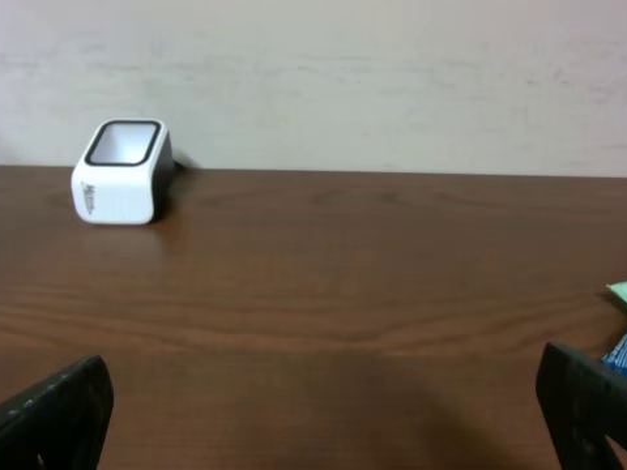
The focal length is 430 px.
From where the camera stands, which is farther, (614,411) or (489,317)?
(489,317)

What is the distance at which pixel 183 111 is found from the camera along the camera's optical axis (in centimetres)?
58.2

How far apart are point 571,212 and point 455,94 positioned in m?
0.21

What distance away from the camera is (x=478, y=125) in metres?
0.58

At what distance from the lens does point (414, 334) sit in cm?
33.6

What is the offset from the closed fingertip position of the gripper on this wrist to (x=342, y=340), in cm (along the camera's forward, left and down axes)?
(23.7, -2.3, 4.8)

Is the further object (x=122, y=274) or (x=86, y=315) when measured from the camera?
(x=122, y=274)

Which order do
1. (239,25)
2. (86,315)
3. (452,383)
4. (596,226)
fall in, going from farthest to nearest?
(239,25) → (596,226) → (86,315) → (452,383)

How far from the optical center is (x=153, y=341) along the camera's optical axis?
32.9 centimetres

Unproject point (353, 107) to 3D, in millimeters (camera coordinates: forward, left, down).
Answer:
(572, -54, -172)

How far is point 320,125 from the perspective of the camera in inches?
23.08

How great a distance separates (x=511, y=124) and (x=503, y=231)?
18.7 centimetres

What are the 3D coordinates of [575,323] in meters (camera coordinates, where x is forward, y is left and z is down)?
(0.349, -0.218, 0.073)

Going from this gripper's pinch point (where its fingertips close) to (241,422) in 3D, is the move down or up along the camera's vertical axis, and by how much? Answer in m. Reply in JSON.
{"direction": "down", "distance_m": 0.085}

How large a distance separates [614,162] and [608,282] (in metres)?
0.29

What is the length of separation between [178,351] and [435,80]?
45.3 centimetres

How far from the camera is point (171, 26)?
1.726 feet

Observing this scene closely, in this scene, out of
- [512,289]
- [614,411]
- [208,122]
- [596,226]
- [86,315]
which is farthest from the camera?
[208,122]

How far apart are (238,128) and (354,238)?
251mm

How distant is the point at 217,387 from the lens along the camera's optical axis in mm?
293

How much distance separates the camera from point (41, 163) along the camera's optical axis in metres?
0.63

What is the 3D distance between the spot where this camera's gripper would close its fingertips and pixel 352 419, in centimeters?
19.7

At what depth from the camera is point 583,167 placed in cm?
60.4

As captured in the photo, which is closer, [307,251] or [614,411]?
[614,411]

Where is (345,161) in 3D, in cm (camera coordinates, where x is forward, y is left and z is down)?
(61.2, -4.6, -10.7)

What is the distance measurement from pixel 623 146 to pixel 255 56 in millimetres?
522

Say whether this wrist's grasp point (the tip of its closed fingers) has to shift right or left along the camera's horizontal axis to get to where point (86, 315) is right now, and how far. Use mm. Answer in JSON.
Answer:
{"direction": "left", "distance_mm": 189}
